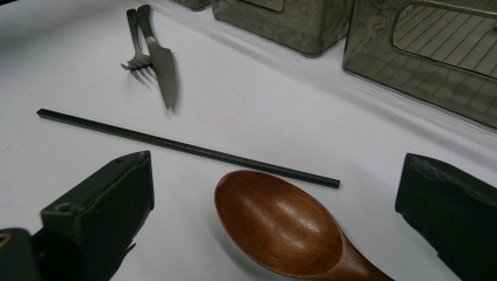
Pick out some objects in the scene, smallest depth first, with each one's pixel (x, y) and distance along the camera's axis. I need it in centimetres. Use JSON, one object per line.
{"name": "brown wooden spoon", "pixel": [280, 226], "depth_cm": 11.5}
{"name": "translucent gray plastic bin", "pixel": [442, 54], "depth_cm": 20.1}
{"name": "translucent gray plastic bin", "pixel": [308, 27], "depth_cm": 20.6}
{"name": "table knife", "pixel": [162, 59], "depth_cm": 24.1}
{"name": "metal fork", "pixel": [140, 60], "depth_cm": 24.9}

